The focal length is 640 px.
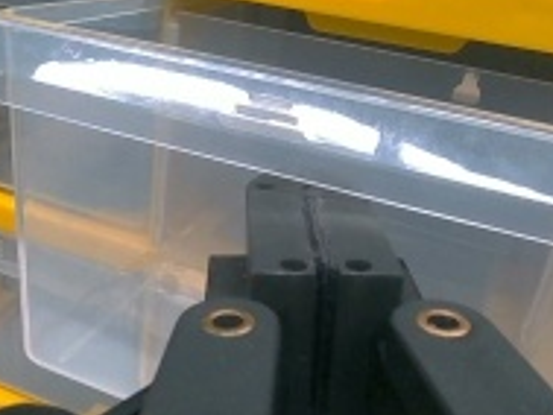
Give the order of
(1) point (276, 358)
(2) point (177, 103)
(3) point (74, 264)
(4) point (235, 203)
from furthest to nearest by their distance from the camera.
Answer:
1. (3) point (74, 264)
2. (4) point (235, 203)
3. (2) point (177, 103)
4. (1) point (276, 358)

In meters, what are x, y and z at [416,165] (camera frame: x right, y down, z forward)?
(0.020, -0.006, 0.092)

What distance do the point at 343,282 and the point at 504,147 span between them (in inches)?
1.13

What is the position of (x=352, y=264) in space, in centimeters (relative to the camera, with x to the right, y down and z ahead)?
(1.0, 0.8, 8.7)

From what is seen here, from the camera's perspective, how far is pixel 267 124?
96 mm

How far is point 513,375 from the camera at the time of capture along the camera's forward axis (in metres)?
0.07

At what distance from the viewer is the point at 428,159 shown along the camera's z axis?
91 millimetres

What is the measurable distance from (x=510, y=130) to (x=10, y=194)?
7.51 inches

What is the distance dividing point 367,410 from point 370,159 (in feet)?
0.12

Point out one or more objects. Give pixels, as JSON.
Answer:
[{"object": "clear drawer", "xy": [215, 150]}]

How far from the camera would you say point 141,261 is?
0.14 meters

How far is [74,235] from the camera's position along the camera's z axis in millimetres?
150

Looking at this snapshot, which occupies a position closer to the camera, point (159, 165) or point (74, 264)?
point (159, 165)

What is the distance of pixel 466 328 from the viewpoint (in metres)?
0.08

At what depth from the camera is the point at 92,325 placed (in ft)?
0.53

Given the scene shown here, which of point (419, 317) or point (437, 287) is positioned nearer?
point (419, 317)

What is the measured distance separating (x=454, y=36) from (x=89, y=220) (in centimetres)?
9.6

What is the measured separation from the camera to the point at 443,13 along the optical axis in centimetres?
14.5
